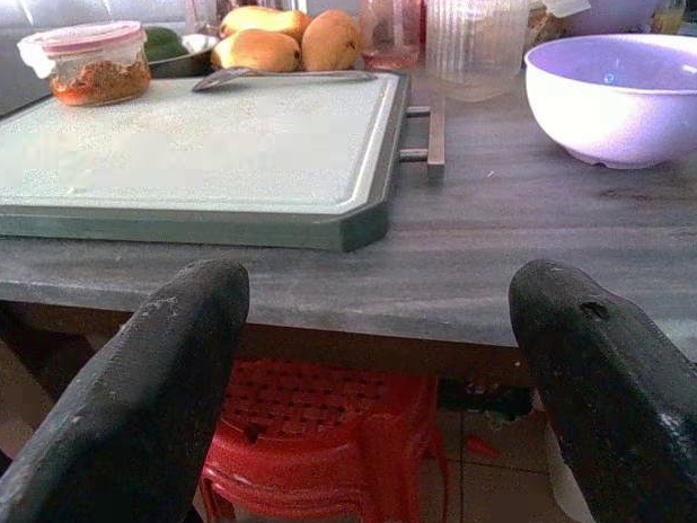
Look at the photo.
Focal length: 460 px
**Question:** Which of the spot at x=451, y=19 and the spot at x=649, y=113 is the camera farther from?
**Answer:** spot at x=451, y=19

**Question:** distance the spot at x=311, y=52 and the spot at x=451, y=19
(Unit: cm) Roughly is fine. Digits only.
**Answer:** 16

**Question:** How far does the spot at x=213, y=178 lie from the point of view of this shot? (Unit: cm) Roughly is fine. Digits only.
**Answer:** 29

